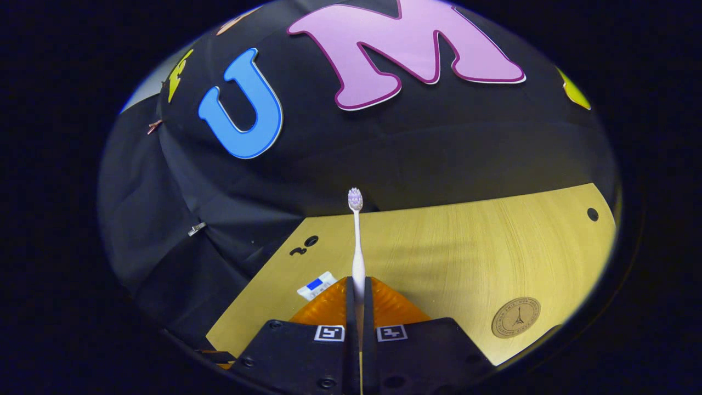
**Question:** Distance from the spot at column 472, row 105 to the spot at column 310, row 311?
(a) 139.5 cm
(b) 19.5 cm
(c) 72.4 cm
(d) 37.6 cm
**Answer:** (d) 37.6 cm

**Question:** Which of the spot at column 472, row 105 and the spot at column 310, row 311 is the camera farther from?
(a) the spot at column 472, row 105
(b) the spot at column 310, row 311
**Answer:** (a) the spot at column 472, row 105

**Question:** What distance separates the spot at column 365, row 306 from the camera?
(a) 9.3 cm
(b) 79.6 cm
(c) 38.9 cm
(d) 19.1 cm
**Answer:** (a) 9.3 cm

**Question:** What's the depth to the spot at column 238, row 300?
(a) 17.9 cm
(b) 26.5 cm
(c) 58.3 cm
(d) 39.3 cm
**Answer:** (d) 39.3 cm

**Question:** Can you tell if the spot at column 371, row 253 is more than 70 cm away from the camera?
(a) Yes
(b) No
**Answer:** (b) No

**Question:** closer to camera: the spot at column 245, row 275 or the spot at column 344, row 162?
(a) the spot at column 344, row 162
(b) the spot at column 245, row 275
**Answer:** (a) the spot at column 344, row 162

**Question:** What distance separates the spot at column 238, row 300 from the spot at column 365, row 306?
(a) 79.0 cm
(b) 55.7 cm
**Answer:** (b) 55.7 cm

